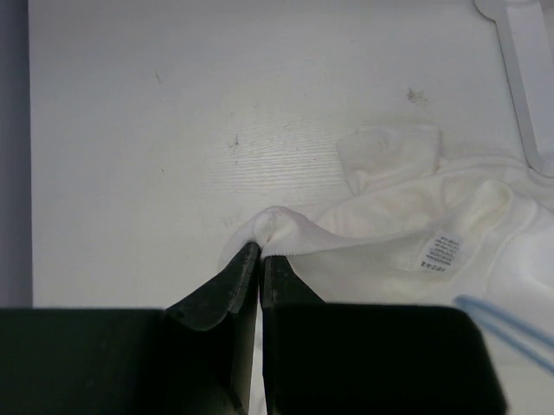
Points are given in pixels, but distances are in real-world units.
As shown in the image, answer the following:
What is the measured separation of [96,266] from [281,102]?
29.5cm

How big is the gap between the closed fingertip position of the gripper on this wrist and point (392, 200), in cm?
21.1

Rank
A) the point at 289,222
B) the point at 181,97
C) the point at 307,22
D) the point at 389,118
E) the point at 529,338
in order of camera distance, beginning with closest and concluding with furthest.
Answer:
1. the point at 289,222
2. the point at 529,338
3. the point at 389,118
4. the point at 307,22
5. the point at 181,97

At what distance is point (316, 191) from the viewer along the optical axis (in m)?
0.355

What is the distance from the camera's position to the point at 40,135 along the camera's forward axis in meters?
0.441

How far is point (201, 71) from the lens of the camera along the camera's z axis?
0.394 metres

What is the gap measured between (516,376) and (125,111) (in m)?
0.456

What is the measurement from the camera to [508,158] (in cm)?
31.6

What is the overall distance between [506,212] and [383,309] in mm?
268

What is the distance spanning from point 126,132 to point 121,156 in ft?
0.096

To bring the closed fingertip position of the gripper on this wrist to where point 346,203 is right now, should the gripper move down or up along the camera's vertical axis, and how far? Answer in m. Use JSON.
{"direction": "up", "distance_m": 0.026}

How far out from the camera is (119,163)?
16.17 inches

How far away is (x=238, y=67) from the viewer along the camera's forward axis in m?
0.383

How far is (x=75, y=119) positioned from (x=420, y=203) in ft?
1.384

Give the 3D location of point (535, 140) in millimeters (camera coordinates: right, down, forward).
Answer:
(232, -64, 296)

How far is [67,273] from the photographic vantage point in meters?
0.419

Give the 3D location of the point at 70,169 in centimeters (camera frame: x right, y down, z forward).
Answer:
(-25.9, -5.6, 42.7)

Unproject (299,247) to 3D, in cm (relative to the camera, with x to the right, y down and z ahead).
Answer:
(1.0, 1.4, 13.4)

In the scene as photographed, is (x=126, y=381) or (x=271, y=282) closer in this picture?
(x=126, y=381)

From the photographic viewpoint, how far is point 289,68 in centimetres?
37.0

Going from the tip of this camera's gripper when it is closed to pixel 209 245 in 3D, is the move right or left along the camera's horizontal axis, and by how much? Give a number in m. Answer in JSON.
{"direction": "left", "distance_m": 0.066}

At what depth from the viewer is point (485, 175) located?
31.0 centimetres

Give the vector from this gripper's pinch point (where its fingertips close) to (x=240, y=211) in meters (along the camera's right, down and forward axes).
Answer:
(-0.031, -0.018, 0.223)

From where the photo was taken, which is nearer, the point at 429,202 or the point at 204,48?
the point at 429,202

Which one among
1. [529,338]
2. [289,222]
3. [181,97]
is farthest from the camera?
[181,97]

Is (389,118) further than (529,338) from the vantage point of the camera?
Yes

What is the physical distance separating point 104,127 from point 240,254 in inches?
14.69
